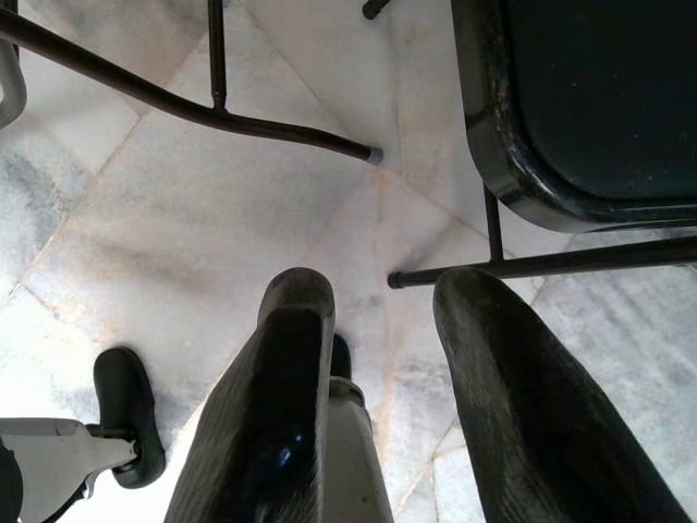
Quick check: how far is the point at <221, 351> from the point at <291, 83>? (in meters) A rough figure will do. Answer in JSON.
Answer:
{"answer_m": 0.40}
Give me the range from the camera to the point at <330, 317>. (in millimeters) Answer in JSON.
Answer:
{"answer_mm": 86}
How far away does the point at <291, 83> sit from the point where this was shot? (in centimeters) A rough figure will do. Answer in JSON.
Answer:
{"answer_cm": 65}
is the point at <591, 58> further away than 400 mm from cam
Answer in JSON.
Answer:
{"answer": false}
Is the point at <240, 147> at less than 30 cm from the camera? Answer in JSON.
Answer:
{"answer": false}
